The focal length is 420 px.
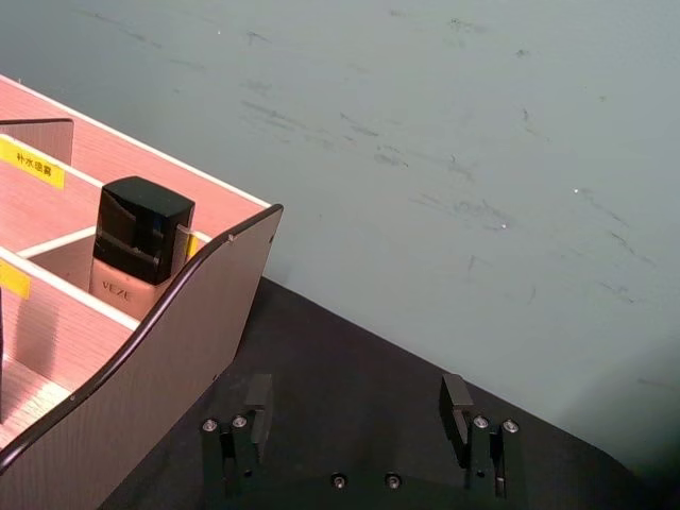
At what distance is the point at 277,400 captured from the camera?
0.31m

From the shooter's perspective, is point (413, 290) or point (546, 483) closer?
point (546, 483)

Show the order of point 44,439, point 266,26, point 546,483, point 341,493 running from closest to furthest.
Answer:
point 341,493 < point 44,439 < point 546,483 < point 266,26

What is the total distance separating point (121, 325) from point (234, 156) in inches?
11.08

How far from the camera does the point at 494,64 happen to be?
0.33 m

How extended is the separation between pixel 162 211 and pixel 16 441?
102mm

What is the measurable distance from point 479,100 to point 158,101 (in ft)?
1.05

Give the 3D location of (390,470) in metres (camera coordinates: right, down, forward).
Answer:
(0.037, 0.151, 0.291)

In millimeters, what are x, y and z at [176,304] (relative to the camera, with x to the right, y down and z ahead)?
(-73, 22, 189)

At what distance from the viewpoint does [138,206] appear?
0.629 ft

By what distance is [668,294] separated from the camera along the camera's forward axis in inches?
13.82

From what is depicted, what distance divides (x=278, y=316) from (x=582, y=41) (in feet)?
1.10

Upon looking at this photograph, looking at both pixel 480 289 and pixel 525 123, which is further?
pixel 480 289

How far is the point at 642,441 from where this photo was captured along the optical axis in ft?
1.32

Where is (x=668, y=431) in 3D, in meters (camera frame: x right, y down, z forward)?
(0.312, 0.166, 0.390)

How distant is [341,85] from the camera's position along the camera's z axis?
0.38 metres

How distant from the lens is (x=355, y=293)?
0.44 meters

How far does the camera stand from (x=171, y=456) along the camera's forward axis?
24.4cm

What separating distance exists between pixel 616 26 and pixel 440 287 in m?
0.25

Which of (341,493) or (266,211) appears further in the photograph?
(266,211)

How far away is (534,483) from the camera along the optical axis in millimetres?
330

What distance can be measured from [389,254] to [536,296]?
14.1 cm

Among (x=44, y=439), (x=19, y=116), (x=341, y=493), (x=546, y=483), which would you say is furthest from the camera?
(x=546, y=483)
